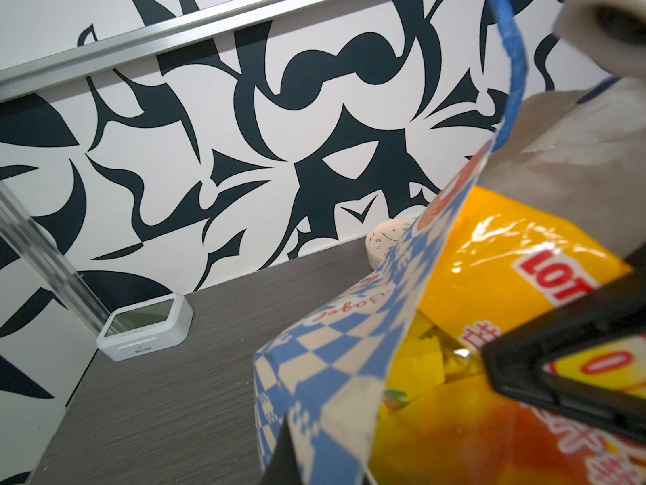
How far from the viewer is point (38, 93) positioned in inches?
14.84

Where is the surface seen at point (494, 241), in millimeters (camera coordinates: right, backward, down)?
(56, -91, -1)

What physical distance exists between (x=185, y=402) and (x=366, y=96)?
1.789 ft

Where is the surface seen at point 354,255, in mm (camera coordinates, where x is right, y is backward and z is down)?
(62, -545, 22)

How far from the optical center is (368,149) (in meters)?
0.542

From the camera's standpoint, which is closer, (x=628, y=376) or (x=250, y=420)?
(x=628, y=376)

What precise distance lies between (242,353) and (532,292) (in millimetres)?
404

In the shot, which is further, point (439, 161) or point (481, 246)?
point (439, 161)

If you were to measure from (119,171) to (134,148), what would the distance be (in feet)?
0.167

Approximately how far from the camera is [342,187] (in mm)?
567

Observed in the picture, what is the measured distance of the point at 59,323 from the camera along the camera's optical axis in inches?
19.19

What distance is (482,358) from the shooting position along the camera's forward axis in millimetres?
96

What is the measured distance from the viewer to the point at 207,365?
1.345ft

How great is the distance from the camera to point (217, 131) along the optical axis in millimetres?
463

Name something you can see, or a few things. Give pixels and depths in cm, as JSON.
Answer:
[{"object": "yellow-orange packet", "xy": [502, 259], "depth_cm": 9.1}]

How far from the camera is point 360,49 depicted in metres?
0.457

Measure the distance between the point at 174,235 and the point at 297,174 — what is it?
0.273 metres

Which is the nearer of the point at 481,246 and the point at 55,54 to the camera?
the point at 481,246
